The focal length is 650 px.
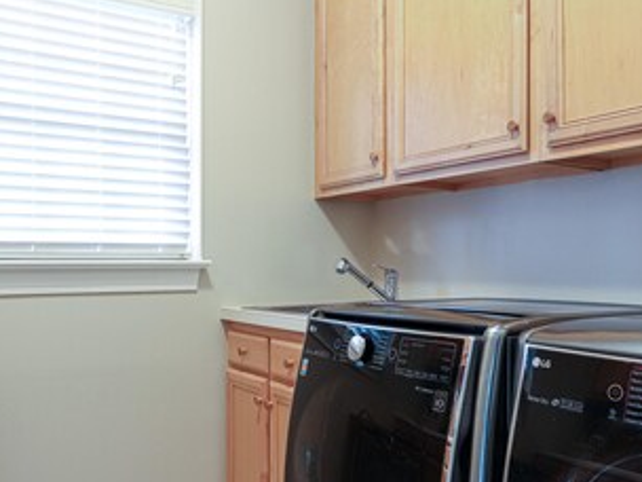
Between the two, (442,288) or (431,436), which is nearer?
(431,436)

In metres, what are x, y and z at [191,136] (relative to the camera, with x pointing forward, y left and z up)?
(2.47, 0.49, 0.39)

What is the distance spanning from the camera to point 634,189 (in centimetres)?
194

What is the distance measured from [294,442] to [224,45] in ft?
5.04

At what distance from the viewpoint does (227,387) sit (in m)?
2.48

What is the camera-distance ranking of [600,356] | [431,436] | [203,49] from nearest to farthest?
[600,356] → [431,436] → [203,49]

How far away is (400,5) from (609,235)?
3.40 feet

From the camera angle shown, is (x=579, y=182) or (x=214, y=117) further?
(x=214, y=117)

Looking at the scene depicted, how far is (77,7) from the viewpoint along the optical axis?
2.25 m

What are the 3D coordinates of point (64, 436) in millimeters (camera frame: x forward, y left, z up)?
(2164, 872, -664)

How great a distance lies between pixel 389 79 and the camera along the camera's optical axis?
2.34m

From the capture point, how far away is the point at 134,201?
2343mm

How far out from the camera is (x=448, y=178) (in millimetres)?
2176

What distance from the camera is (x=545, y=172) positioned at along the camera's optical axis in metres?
2.07

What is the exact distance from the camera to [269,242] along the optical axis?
262cm

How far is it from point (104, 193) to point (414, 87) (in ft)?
3.72

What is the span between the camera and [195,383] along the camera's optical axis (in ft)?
7.97

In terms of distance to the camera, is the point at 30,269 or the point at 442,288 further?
the point at 442,288

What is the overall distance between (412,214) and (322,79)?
0.67 meters

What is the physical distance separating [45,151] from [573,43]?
165 cm

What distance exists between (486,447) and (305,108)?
1.79m

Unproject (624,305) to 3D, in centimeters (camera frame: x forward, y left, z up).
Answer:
(190, -87, -19)

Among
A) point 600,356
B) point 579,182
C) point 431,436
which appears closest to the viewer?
point 600,356
